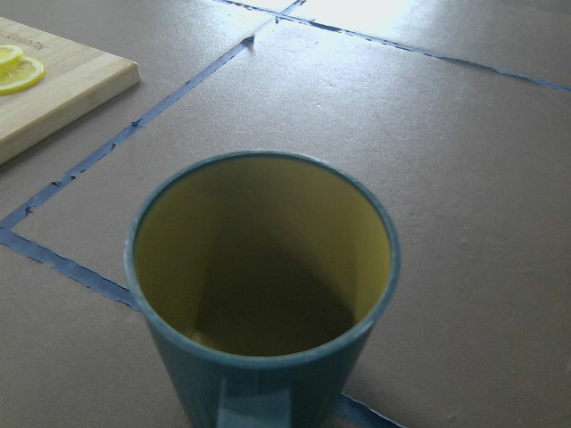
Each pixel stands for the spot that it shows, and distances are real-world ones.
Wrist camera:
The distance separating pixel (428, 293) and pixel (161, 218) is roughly 0.158 m.
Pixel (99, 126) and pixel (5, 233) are 0.113 m apart.
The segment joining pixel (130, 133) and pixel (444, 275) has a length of 0.243 m.
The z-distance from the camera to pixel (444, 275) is 0.240 m.
